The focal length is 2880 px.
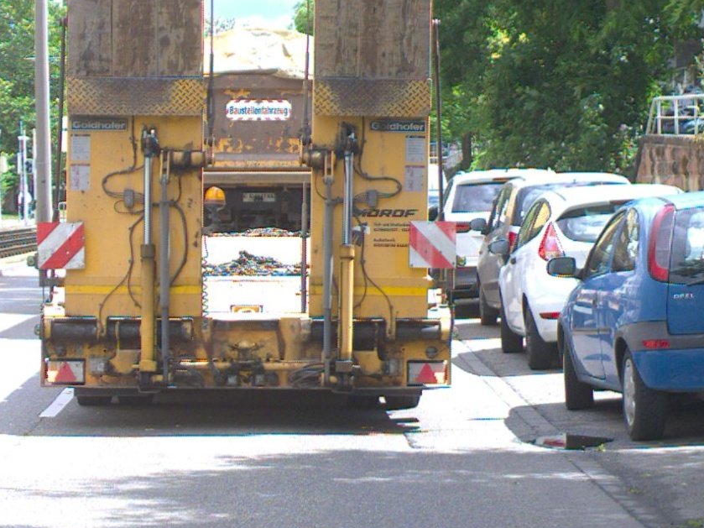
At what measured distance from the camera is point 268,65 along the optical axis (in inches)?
1118

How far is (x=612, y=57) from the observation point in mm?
40952

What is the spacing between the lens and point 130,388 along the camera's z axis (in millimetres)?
17437

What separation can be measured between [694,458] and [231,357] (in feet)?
9.85

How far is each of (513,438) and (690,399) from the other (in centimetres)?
128

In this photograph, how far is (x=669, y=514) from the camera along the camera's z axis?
13.4 m

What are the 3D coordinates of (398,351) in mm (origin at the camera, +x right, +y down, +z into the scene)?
(279, 526, 17423)

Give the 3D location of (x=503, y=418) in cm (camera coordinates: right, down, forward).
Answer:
(101, 102, 1916)

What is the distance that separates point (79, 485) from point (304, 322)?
3.24 metres

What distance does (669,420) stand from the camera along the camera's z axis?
16.7m

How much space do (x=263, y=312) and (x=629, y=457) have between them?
2.61 metres

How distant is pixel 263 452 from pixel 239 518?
3306 mm

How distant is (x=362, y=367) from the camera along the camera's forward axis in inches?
677

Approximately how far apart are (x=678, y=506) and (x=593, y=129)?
27.7 m

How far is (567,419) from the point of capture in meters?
19.0

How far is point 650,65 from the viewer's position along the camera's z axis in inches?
1601

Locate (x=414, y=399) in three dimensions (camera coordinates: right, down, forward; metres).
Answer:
(0.41, 0.88, 18.83)

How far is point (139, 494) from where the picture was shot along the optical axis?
1408cm
